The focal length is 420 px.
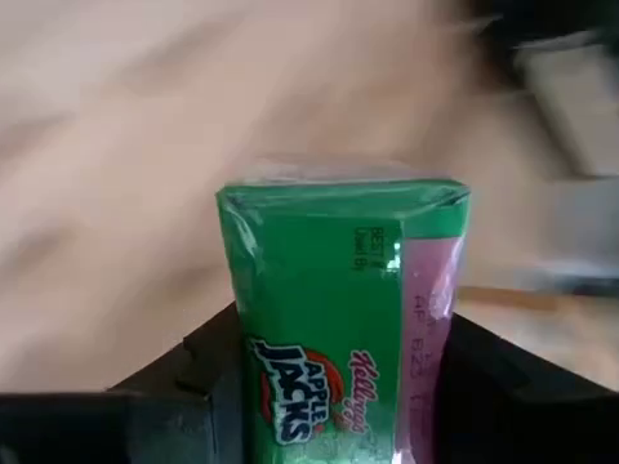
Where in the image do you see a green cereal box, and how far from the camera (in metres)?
[341, 321], 0.074 metres

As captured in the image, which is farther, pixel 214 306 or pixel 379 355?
pixel 214 306

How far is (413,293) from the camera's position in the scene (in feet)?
0.241

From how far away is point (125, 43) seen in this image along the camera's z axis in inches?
12.87

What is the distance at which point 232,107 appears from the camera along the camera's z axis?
374 mm

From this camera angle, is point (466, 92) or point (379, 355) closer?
point (379, 355)

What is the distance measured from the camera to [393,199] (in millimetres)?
73

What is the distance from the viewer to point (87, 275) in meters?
0.303

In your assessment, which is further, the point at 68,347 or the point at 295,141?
the point at 295,141

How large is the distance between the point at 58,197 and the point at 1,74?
0.092 m

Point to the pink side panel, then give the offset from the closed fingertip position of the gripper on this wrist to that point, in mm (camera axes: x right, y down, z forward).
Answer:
(436, 355), offset (16, 4, -34)

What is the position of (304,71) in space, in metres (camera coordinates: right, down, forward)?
(-0.005, -0.160, 0.417)

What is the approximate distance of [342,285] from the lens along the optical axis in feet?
0.239

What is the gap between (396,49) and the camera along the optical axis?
48.6cm

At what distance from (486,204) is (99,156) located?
468 mm

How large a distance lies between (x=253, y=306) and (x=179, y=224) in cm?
28.5

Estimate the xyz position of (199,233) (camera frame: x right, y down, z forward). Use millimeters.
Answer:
(-93, 2, 350)

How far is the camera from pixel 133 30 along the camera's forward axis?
331 mm

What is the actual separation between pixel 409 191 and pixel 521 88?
615 mm
